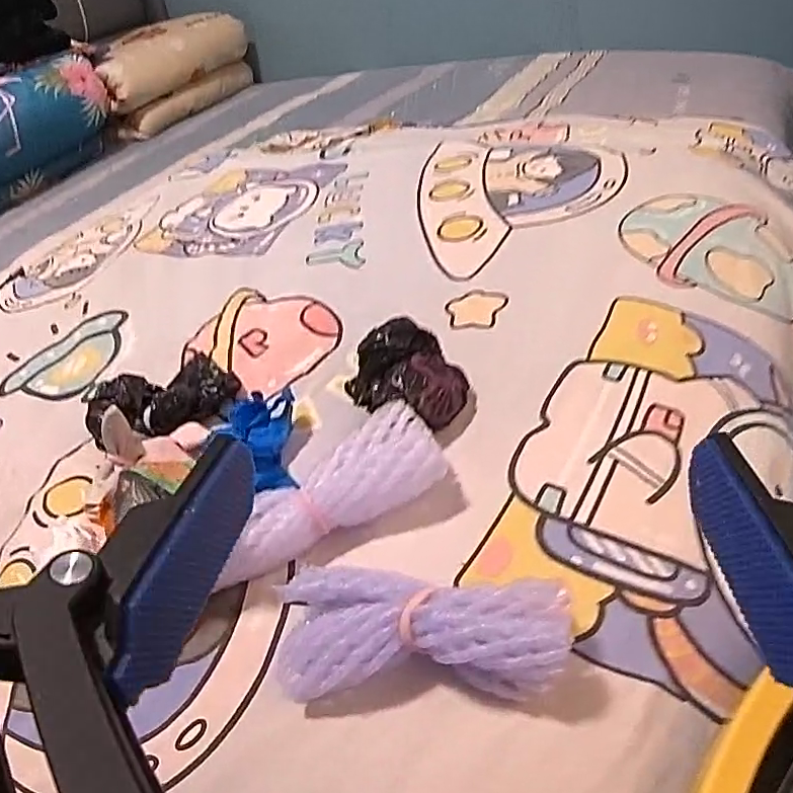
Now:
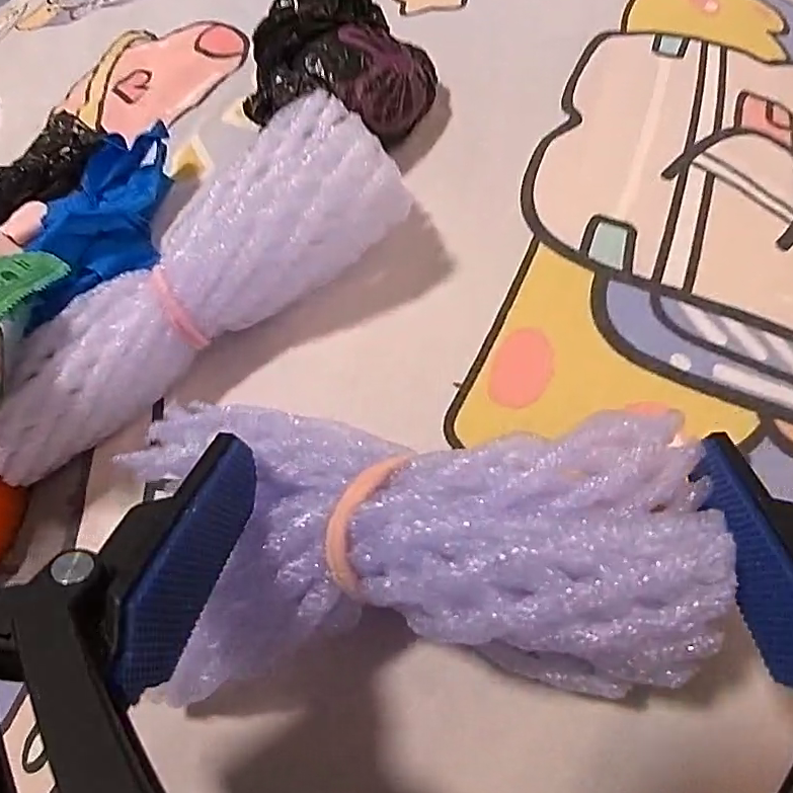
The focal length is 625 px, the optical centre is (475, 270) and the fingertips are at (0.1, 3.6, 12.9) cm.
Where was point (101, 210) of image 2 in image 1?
[253, 442]
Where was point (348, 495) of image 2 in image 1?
[411, 602]
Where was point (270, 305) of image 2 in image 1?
[366, 516]
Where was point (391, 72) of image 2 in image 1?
[441, 388]
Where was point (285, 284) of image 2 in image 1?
[376, 506]
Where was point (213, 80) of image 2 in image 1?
[317, 355]
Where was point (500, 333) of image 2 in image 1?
[487, 541]
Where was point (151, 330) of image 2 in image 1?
[299, 521]
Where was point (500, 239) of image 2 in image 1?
[494, 493]
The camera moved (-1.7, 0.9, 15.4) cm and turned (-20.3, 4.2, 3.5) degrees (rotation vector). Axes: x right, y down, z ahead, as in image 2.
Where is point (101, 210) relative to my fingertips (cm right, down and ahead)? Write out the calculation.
Match in image 1: (253, 442)
Lens distortion: too large to triangulate
Estimated depth ≈ 20.8 cm
Right of the camera ≈ -14.3 cm
Down from the camera ≈ -2.3 cm
From the fingertips = (right, down, depth) − fingertips = (-14.3, -2.3, 20.8) − (0.1, 3.6, 12.9) = (-14.4, -5.9, 7.9) cm
Between the fingers? no
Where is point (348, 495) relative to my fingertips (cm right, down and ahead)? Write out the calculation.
Match in image 1: (411, 602)
Lens distortion: too large to triangulate
Estimated depth ≈ 10.9 cm
Right of the camera ≈ -2.4 cm
Down from the camera ≈ 4.2 cm
From the fingertips = (right, down, depth) − fingertips = (-2.4, 4.2, 10.9) − (0.1, 3.6, 12.9) = (-2.5, 0.6, -2.0) cm
Between the fingers? maybe
